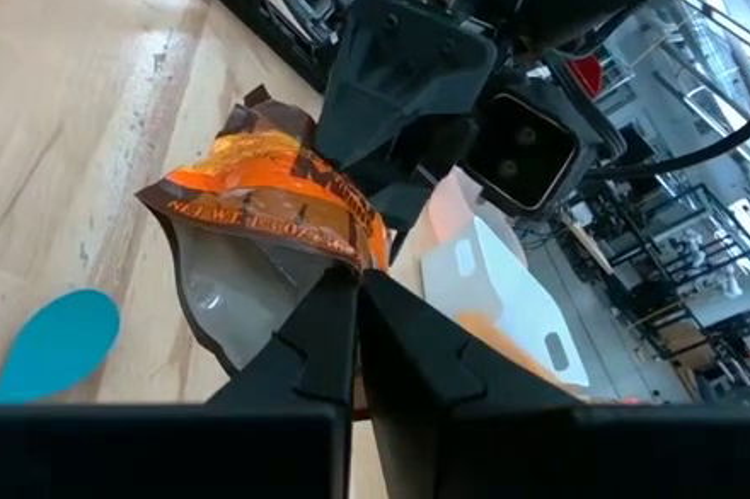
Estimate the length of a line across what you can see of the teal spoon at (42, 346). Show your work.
Real size ≈ 3.4 cm
Opposite edges: (23, 327), (78, 381)
Apparent size = √((78 - 23)² + (381 - 327)²) = 77 px
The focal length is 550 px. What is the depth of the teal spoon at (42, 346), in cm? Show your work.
Depth = focal length × real size / apparent size = 550 × 3.4 / 77 = 24.3 cm
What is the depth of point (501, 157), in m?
0.254
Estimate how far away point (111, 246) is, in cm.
31.3
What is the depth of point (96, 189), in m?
0.326
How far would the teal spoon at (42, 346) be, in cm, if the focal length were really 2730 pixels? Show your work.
Depth = focal length × real size / apparent size = 2730 × 3.4 / 77 = 120.5 cm
